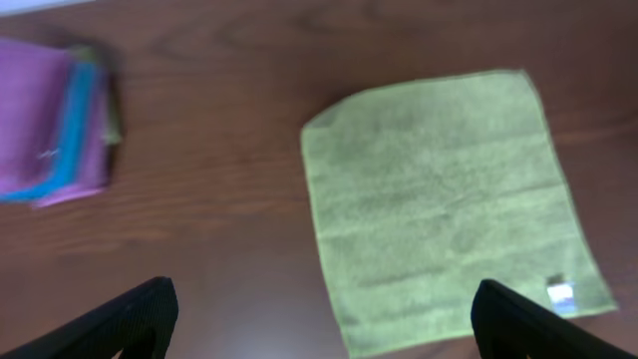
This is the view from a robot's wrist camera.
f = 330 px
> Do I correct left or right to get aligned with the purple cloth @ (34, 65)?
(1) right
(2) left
2
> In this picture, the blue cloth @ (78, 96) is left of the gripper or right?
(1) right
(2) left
2
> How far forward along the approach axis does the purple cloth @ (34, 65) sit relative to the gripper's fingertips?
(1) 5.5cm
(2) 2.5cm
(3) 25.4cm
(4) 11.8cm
3
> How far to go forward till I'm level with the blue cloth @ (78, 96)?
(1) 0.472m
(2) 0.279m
2
